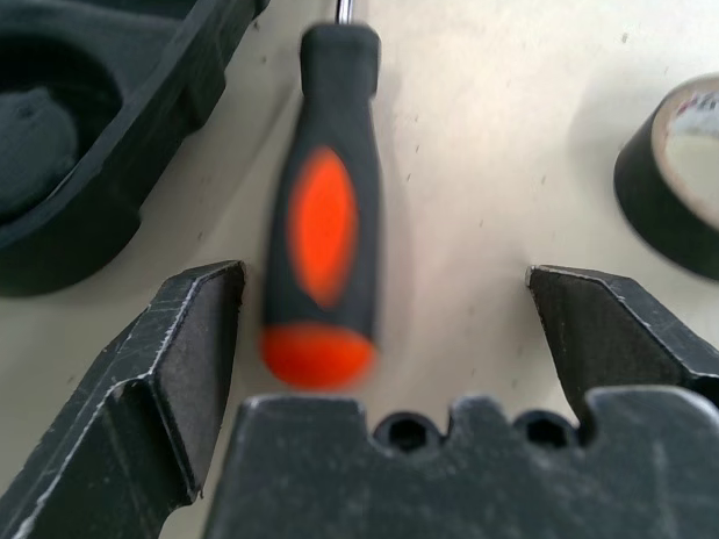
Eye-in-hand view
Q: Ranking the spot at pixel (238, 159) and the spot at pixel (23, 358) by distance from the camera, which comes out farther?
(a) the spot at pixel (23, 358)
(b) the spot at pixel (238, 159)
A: (b)
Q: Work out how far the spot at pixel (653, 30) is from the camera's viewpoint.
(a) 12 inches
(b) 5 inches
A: (b)
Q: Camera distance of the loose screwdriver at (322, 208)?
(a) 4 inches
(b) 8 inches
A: (a)
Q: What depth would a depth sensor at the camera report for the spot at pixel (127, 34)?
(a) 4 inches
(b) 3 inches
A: (a)
